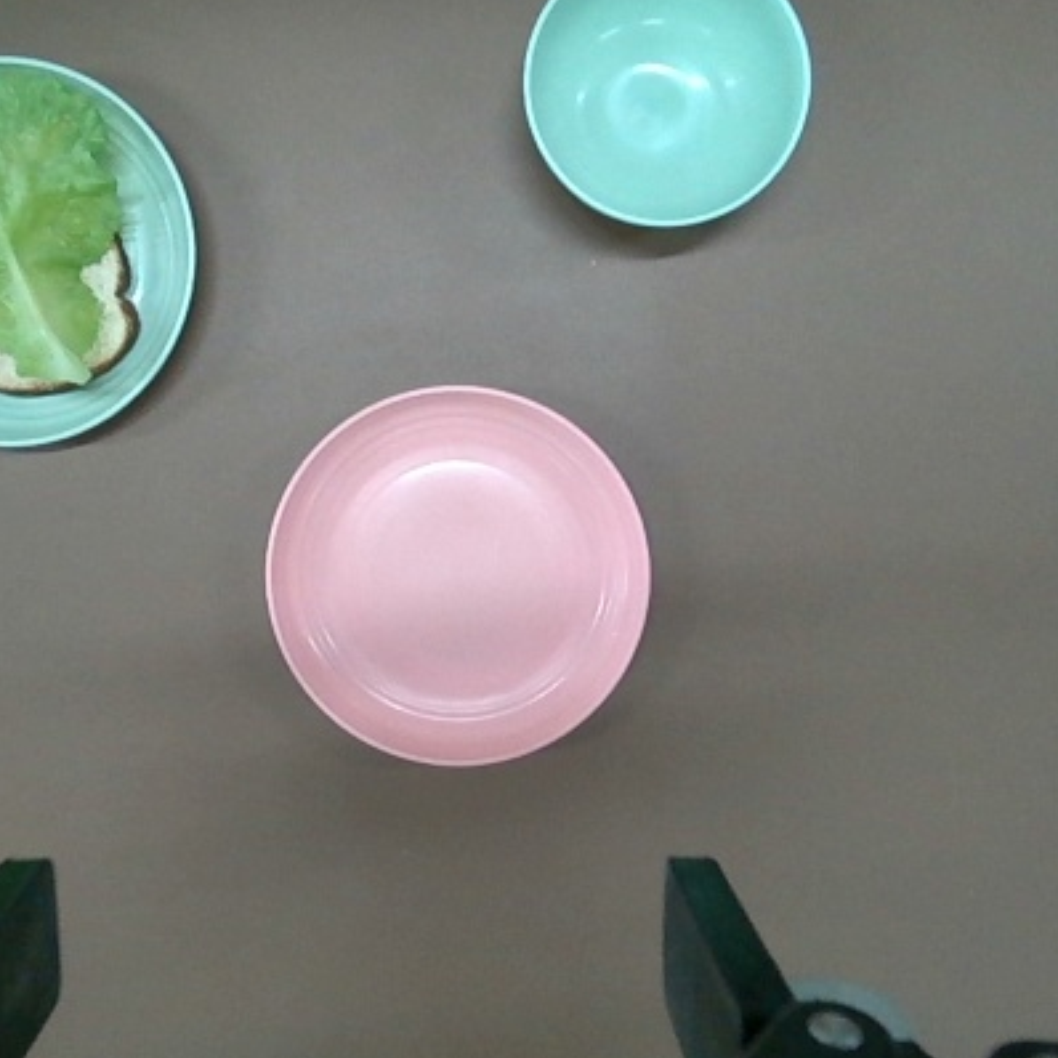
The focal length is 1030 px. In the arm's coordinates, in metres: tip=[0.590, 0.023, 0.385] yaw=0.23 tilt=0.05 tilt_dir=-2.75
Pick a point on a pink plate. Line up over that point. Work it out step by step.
Pink plate: at (461, 575)
Spot straight below the gripper: (445, 539)
Gap right in the image ≈ 0.008 m
Gap up in the image ≈ -0.020 m
Image right, in the arm's axes = (cos(yaw), sin(yaw)) = (cos(0.23), sin(0.23)) = (0.974, 0.228)
Image up, in the arm's axes = (-sin(yaw), cos(yaw)) = (-0.228, 0.974)
Move = gap right × image right + gap up × image up = 0.008 × (0.974, 0.228) + (-0.020) × (-0.228, 0.974) = (0.012, -0.018) m
Goal = tip + move = (0.590, 0.023) + (0.012, -0.018) = (0.602, 0.005) m
Length of the move = √(0.012² + (-0.018)²) = 0.022 m
Lined up before moving (within 0.02 m)? 0.022 ≥ 0.02, so no
